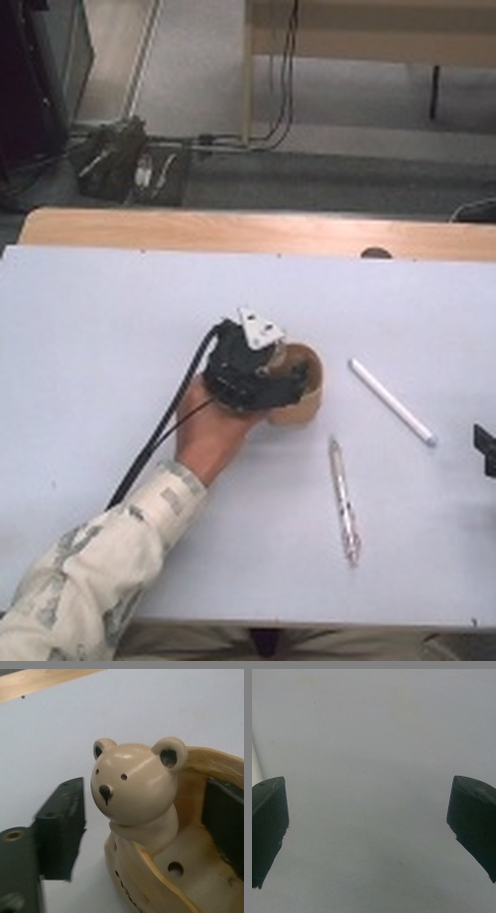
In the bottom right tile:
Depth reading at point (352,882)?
128 millimeters

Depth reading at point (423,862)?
139 millimeters

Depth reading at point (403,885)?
131 millimeters

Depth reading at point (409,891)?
129 millimeters

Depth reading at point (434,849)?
144 millimeters

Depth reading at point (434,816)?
156 millimeters

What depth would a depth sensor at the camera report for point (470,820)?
88 millimeters

